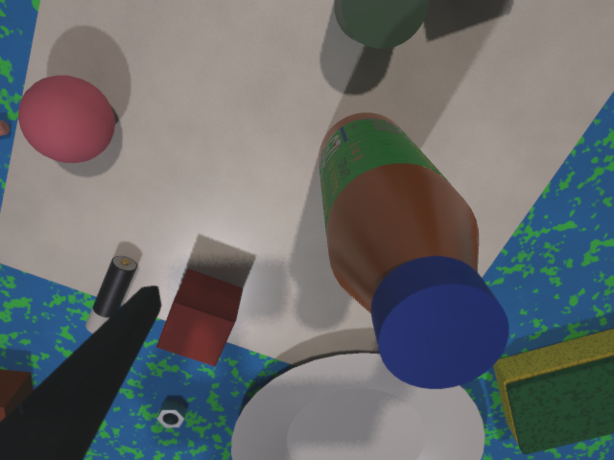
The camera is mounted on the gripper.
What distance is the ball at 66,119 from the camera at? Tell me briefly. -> About 19.6 centimetres.
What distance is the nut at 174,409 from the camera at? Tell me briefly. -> About 30.6 centimetres.
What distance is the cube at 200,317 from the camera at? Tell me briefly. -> About 24.3 centimetres.
